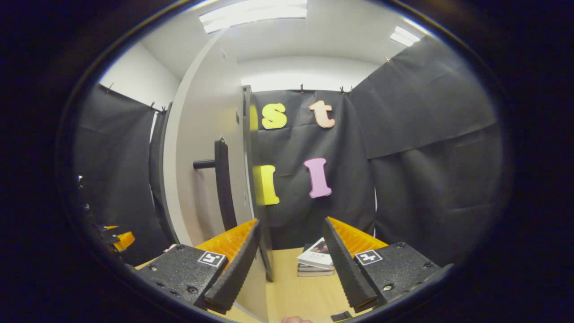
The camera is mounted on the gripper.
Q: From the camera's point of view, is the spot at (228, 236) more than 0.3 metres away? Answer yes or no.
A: No
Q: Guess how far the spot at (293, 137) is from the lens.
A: Depth: 1.006 metres.
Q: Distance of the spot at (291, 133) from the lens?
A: Depth: 1.010 metres.
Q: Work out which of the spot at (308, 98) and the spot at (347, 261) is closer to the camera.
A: The spot at (347, 261) is nearer.
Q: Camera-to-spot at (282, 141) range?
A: 0.979 metres, roughly.
